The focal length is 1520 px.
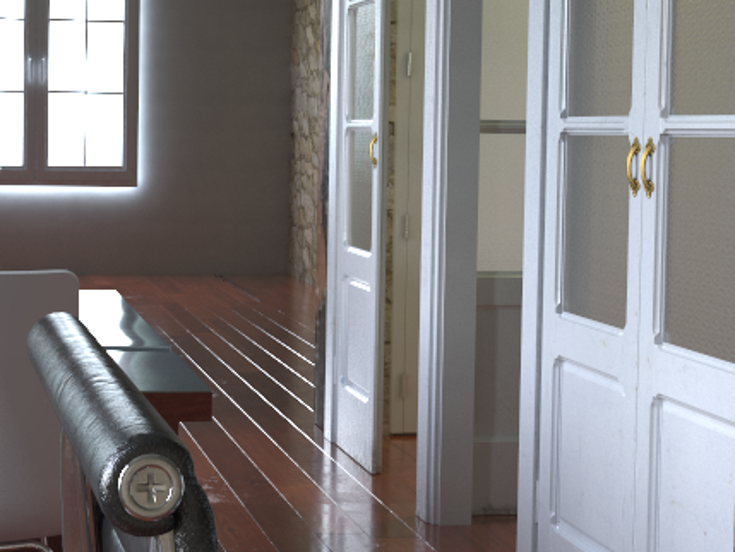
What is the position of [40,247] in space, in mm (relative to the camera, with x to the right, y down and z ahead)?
(-2516, -212, 11515)

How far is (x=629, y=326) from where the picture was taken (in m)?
3.24

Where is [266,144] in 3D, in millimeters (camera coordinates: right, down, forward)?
(-794, -1032, 11913)

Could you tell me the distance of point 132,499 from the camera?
605 mm

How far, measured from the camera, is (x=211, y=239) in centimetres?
1187

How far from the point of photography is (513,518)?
183 inches

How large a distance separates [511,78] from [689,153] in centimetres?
162

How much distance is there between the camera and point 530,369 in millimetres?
3744

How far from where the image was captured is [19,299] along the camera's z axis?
2.35 m

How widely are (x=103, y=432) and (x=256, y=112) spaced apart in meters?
11.3

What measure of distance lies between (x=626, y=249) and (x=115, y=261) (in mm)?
8756

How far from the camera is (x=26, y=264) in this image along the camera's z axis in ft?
37.7

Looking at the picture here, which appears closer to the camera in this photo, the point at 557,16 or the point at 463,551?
the point at 557,16

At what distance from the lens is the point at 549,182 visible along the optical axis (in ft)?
12.0

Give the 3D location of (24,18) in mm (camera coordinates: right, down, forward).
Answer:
(-2583, -1949, 11198)

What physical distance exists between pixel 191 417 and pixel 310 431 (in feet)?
9.96

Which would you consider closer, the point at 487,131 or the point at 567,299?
the point at 567,299

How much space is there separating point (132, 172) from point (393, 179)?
611cm

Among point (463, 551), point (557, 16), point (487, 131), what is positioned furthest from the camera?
point (487, 131)

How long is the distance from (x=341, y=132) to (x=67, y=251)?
255 inches

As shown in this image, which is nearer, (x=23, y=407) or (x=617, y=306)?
(x=23, y=407)

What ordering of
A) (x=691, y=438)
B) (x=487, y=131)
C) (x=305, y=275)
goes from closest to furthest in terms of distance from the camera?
(x=691, y=438), (x=487, y=131), (x=305, y=275)

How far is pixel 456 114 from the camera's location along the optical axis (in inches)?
174
